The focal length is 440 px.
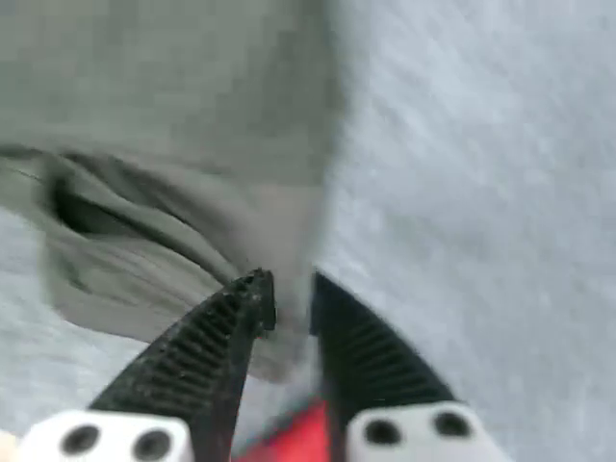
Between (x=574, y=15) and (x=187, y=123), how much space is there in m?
0.172

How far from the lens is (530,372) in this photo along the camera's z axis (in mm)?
232

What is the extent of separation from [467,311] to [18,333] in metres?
0.214

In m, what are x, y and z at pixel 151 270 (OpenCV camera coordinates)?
(-0.067, 0.021, 0.196)

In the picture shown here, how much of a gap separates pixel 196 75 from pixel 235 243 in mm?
71

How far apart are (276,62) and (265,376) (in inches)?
5.84

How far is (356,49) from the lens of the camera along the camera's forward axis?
0.182 meters

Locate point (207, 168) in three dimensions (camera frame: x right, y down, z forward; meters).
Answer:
(-0.040, -0.023, 0.185)

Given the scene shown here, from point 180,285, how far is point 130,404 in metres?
0.117

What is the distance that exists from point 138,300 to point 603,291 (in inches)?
9.12

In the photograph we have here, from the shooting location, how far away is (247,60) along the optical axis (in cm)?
17.9

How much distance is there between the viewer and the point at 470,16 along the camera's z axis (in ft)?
0.598

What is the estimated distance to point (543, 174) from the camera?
206mm

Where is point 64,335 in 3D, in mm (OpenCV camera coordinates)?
(-111, 52, 205)

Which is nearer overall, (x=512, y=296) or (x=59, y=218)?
(x=59, y=218)

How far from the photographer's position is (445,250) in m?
0.209

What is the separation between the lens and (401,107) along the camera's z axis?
190 mm

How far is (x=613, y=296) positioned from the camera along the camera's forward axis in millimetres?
226

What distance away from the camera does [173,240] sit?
19.1 cm

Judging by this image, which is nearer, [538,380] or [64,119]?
[64,119]

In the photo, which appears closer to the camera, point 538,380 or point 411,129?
point 411,129
